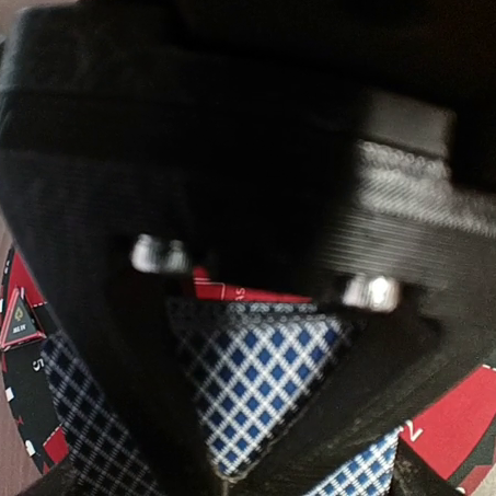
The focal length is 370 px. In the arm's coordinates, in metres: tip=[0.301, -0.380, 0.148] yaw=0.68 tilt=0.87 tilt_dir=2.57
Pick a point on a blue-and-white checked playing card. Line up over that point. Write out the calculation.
Blue-and-white checked playing card: at (262, 387)
Going straight down, the gripper lands at: (242, 435)
Gap right in the image ≈ 0.019 m
Gap up in the image ≈ 0.014 m
Image right, in the arm's axes = (cos(yaw), sin(yaw)) = (cos(0.68), sin(0.68)) = (0.778, 0.629)
Image up, in the arm's axes = (-sin(yaw), cos(yaw)) = (-0.629, 0.778)
Move = gap right × image right + gap up × image up = 0.019 × (0.778, 0.629) + 0.014 × (-0.629, 0.778) = (0.006, 0.023) m
Goal = tip + move = (0.301, -0.380) + (0.006, 0.023) = (0.307, -0.357) m
Distance to move = √(0.006² + 0.023²) = 0.024 m
Lined up to begin with (within 0.02 m)? 0.024 ≥ 0.02, so no
